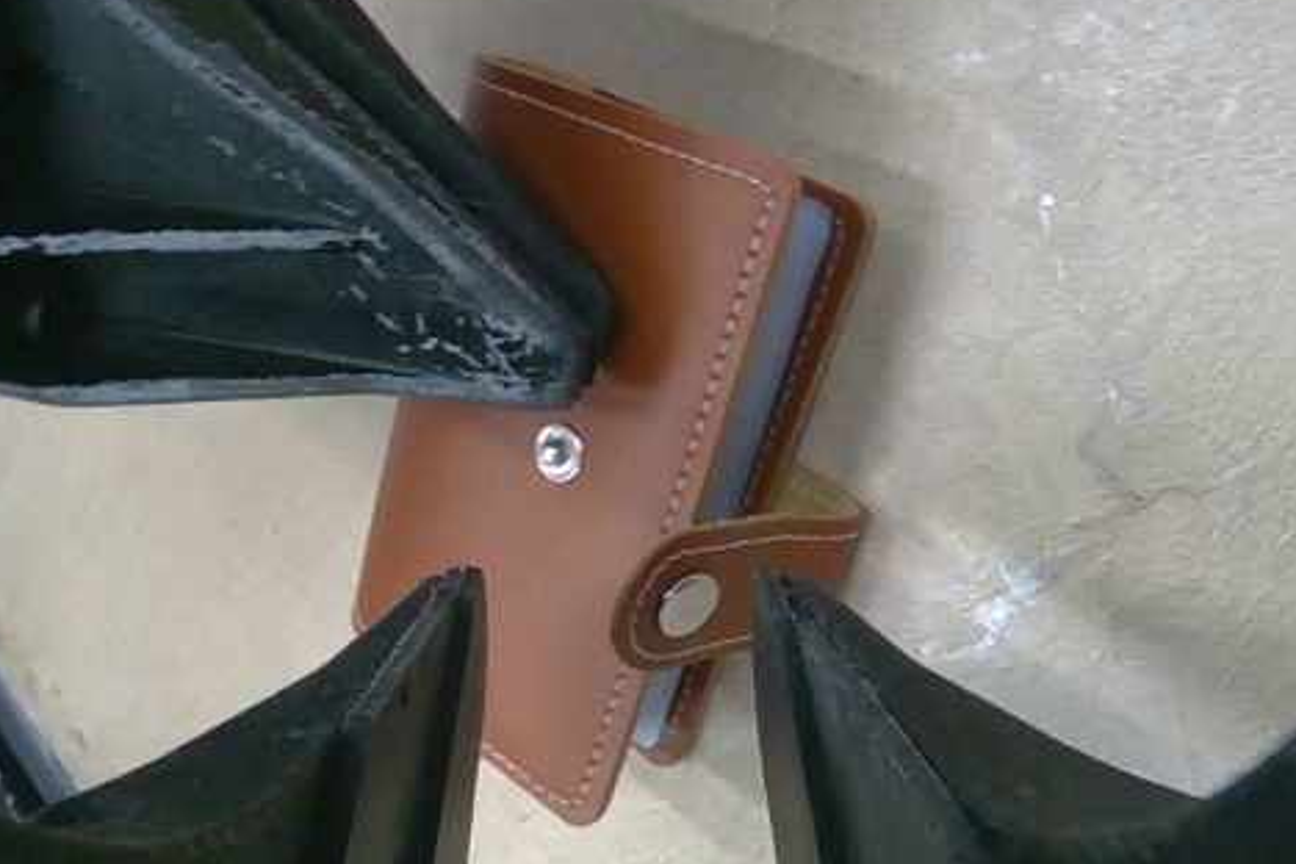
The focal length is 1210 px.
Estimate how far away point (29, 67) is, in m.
0.148
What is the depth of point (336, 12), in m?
0.158
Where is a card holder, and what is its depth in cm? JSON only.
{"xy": [552, 499], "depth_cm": 18.6}
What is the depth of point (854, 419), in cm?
18.1
